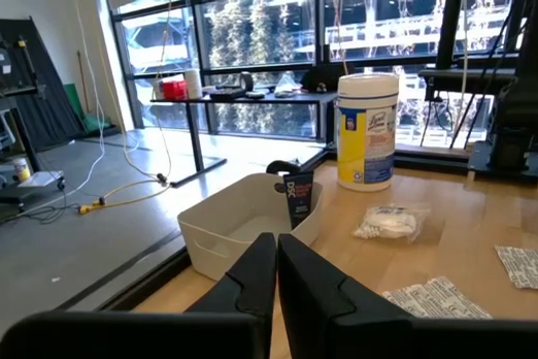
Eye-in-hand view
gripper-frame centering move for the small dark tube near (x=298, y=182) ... 6.9 cm right and 10.2 cm down
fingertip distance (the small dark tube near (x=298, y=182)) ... 38.7 cm
